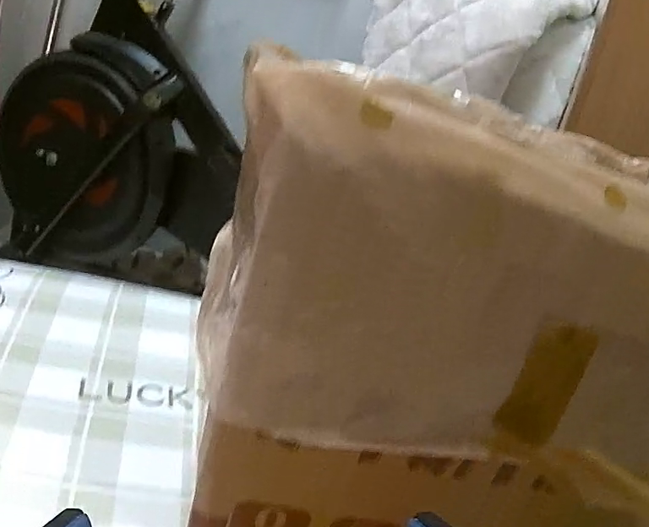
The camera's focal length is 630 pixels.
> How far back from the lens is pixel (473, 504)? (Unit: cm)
Estimated at 26.6 centimeters.
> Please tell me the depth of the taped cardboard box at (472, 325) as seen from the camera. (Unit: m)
Estimated at 0.223 meters.
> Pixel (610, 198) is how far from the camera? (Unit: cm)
Estimated at 20.3 centimeters.
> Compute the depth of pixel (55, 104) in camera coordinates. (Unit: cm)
Close to 123.0 centimeters.
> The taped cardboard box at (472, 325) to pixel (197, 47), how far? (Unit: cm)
That's roughly 136.9 centimeters.
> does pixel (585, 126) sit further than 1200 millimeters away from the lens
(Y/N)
N
